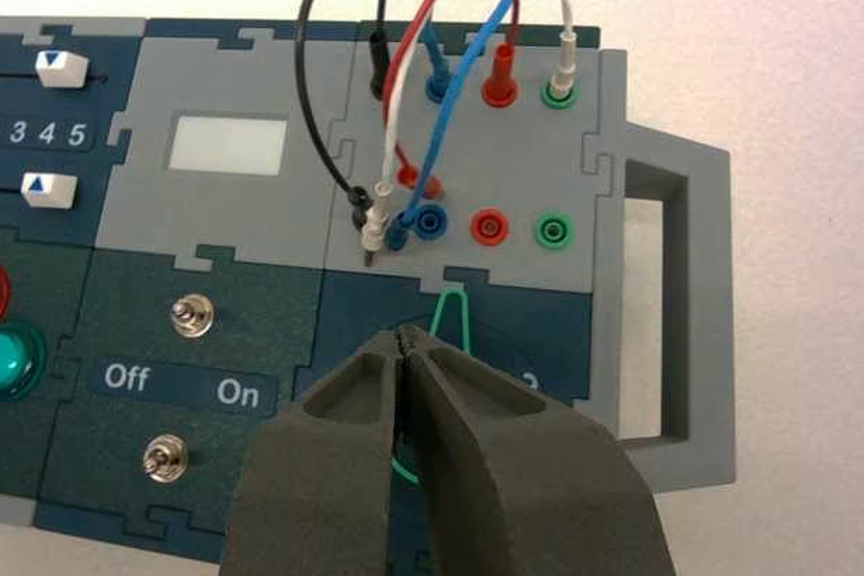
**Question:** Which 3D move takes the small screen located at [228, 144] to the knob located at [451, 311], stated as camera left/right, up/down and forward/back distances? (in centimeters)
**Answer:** 9.0 centimetres right, then 6.7 centimetres down, then 3.4 centimetres back.

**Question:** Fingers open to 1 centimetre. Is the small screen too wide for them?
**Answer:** Yes.

